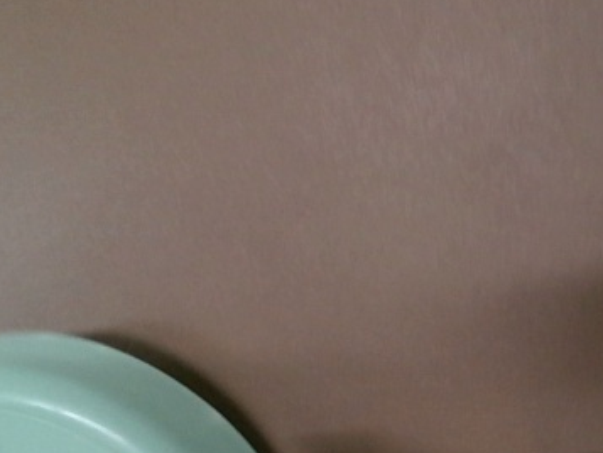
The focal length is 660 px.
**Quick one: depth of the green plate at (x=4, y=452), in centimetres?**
21.7

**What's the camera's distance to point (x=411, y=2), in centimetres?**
16.6

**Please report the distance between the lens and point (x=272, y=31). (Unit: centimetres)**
18.4

